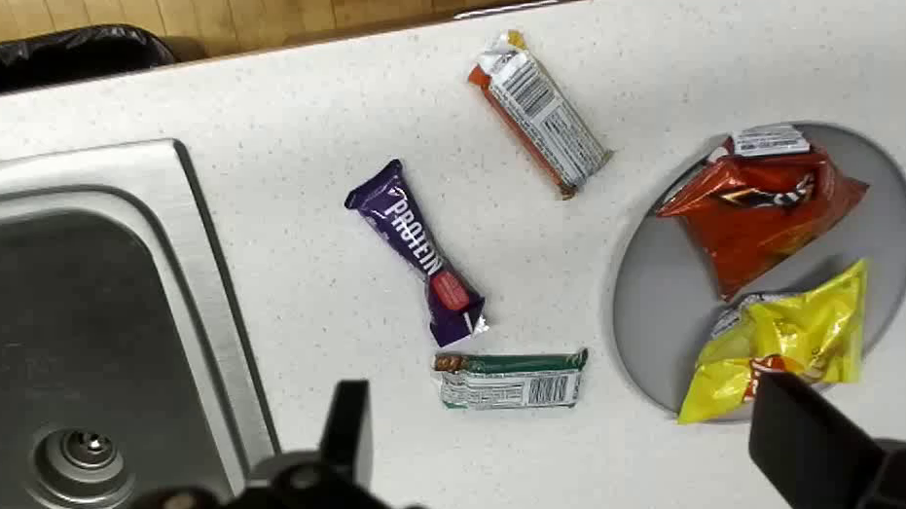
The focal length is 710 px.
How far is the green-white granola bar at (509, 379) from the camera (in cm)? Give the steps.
Real size ≈ 11.6 cm
Opposite edges: (440, 382), (581, 377)
Size in the image = √((581 - 440)² + (382 - 377)²) = 141 px
Depth = focal length × real size / size in the image = 710 × 11.6 / 141 = 58.4 cm
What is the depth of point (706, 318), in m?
0.600
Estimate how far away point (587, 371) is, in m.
0.609
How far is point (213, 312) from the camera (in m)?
0.537
